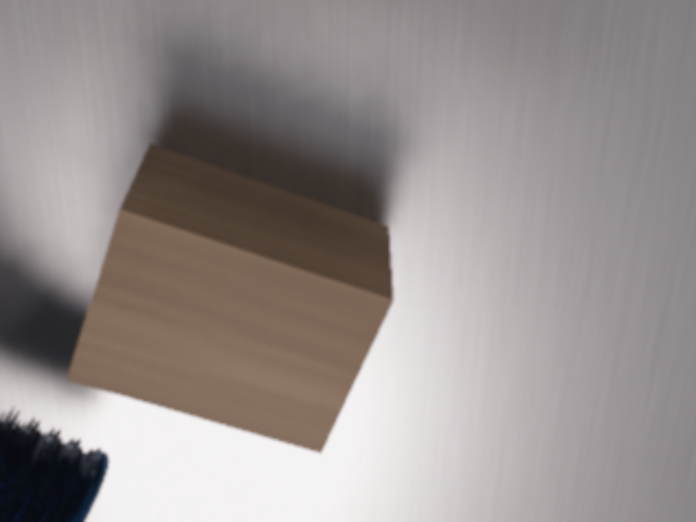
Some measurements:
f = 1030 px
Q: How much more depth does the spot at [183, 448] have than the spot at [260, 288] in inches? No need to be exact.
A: Close to 2 inches.
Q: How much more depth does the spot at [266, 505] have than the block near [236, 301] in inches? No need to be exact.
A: Close to 2 inches.
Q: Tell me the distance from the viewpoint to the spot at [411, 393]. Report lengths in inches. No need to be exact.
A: The depth is 8 inches.
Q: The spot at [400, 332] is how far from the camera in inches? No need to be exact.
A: About 8 inches.
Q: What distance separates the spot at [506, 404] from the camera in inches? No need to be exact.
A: Its depth is about 8 inches.
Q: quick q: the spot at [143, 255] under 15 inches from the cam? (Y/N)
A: Y.
